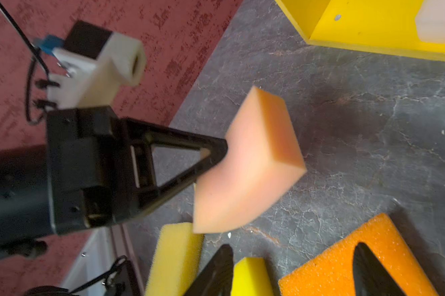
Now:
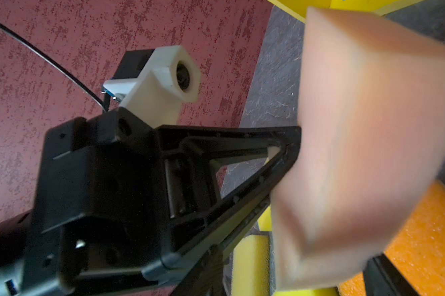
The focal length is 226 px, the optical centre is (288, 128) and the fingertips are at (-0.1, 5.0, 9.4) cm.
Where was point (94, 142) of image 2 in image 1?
[92, 132]
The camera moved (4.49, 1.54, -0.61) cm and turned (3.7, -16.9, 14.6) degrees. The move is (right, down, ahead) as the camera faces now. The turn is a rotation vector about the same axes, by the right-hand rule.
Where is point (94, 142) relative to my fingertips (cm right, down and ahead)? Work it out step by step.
Match in image 1: (92, 132)
Lens distortion: small
With the camera's turn undone = (92, 132) rotated by (-3.7, 16.9, -14.6) degrees = (193, 178)
Disparity in x = 193 - 94 = 99 px
Pixels from centre = 193 - 288 = -95 px
Depth = (focal length * move right - pixels from centre * move ahead) / disparity = (226 * 4.49 - (-95) * (-0.61)) / 99 = (1014.74 - 57.95) / 99 = 956.79 / 99 = 9.7 cm
Right of the camera = (x - centre x) * depth / focal length = (94 - 288) * 9.7 / 226 = -8.3 cm
Down from the camera = (y - centre y) * depth / focal length = (142 - 128) * 9.7 / 226 = 0.6 cm
From the fingertips = (right, down, depth) - fingertips = (-8.3, 0.6, 9.7) - (-0.1, 5.0, 9.4) = (-8.2, -4.4, 0.3) cm
Between the fingers? no
